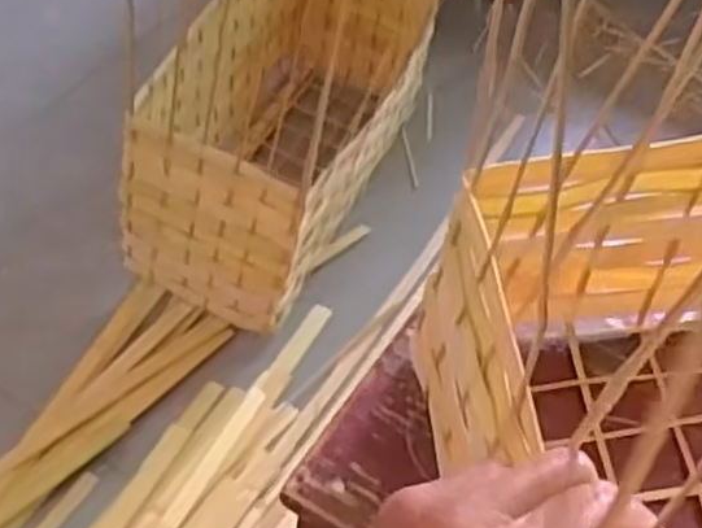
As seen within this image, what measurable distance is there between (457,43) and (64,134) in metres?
0.569

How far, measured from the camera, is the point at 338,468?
46.8 cm

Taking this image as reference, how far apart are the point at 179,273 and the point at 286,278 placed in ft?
0.432

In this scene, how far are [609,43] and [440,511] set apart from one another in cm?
118.4

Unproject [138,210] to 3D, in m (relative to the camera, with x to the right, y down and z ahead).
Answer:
(-0.209, -0.052, 0.940)

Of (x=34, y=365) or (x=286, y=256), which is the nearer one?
(x=286, y=256)

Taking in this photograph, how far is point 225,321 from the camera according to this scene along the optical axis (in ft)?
3.238

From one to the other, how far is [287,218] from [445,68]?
2.100 feet

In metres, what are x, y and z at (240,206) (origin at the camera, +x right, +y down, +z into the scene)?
(-0.100, -0.051, 0.869)

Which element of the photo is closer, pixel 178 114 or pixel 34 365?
pixel 178 114

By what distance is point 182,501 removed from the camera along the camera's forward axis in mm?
836

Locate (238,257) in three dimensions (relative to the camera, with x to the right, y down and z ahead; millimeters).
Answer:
(-109, -6, 916)

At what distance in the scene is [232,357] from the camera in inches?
37.81

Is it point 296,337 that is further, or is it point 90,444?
point 296,337

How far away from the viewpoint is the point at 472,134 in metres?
1.425

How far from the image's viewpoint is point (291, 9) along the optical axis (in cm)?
118.9

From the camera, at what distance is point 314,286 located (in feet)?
3.357

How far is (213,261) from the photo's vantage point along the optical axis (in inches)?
36.91

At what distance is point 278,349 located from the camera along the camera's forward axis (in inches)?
38.34

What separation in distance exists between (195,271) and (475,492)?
0.695 m

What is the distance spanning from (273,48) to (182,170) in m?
0.367
